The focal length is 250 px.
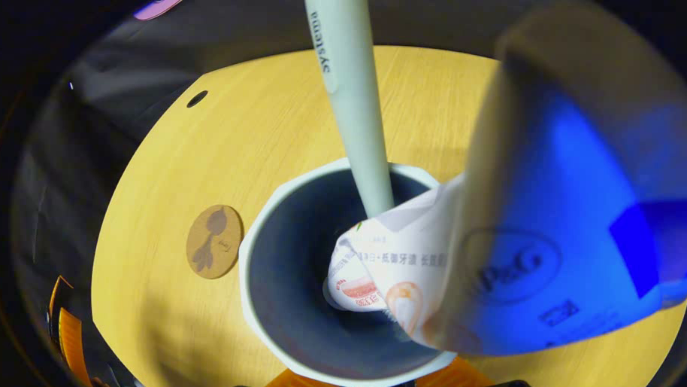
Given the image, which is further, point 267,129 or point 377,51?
point 377,51

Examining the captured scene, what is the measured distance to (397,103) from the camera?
0.26 metres

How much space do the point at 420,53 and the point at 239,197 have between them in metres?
0.34

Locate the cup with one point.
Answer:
(285,328)

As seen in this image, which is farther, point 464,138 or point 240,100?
point 240,100

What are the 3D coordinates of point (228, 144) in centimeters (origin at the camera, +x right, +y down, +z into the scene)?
(-15.6, -8.0, 29.5)

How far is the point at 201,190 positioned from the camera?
10.57 inches

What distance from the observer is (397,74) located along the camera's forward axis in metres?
0.29

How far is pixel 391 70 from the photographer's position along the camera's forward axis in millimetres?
295

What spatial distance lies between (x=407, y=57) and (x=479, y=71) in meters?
0.11

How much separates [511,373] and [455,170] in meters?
0.21

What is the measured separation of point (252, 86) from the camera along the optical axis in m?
0.36

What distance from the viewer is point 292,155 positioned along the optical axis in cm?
25.1

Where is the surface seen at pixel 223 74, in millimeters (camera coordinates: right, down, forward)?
(-281, -316, 438)

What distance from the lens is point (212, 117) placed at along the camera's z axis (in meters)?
0.35

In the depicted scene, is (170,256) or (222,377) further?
(170,256)

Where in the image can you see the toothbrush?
(349, 87)

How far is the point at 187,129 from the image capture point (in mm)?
367

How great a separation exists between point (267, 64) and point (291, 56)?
4.8 cm

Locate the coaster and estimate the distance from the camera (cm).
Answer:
(214, 241), 22.3 cm

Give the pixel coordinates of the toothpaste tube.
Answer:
(555, 239)
